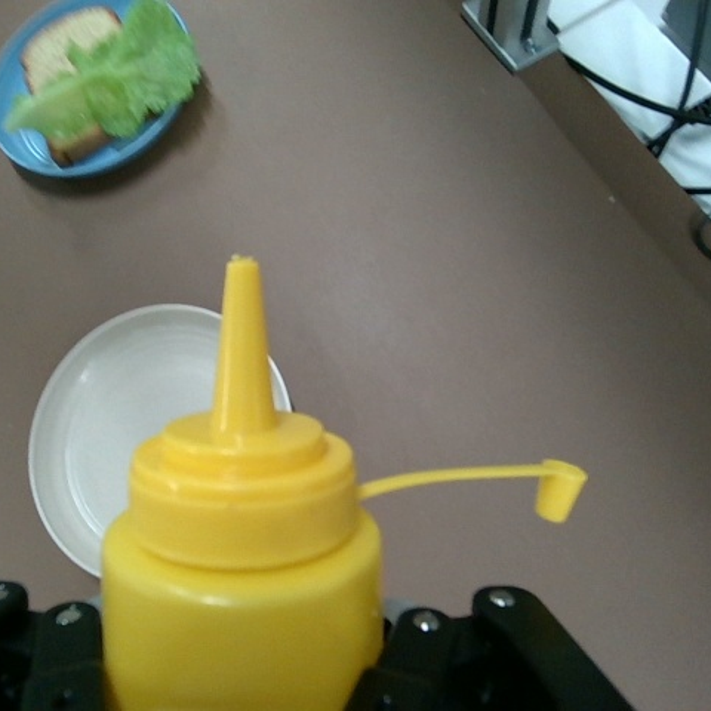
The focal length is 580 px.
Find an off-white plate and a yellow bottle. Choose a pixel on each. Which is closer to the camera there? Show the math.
Off-white plate: at (141, 371), depth: about 43.7 cm
Yellow bottle: at (240, 588), depth: about 8.4 cm
Comparison: 8.4 < 43.7
Closer to the camera: yellow bottle
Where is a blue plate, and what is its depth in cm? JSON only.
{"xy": [22, 147], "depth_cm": 50.6}
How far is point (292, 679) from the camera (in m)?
0.085
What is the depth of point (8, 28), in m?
0.582
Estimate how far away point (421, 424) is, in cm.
39.2
